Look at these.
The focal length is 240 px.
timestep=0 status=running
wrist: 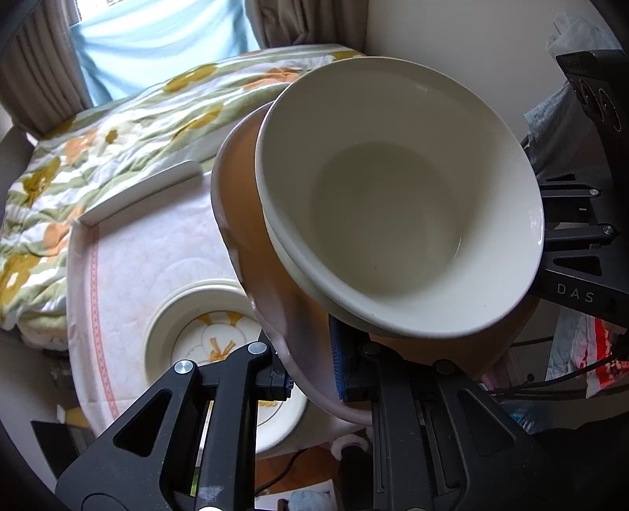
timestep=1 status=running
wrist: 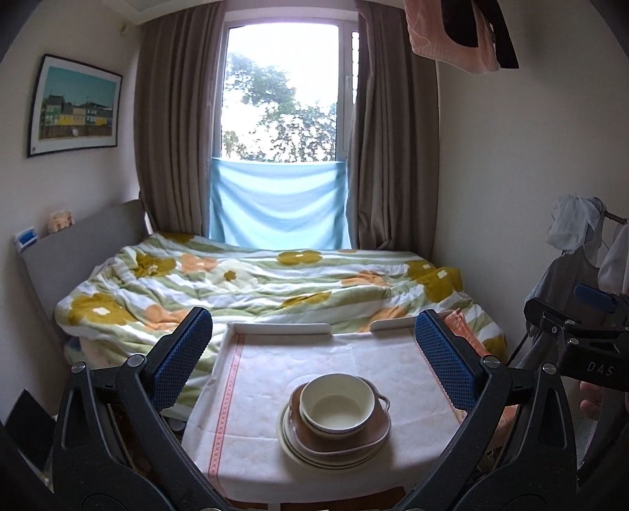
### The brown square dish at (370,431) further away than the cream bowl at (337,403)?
No

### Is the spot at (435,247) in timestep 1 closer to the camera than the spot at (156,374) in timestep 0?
No

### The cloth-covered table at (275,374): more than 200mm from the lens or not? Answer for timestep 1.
Yes

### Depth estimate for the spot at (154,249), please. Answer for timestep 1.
1277mm

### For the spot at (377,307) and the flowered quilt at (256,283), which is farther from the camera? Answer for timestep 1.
The flowered quilt at (256,283)

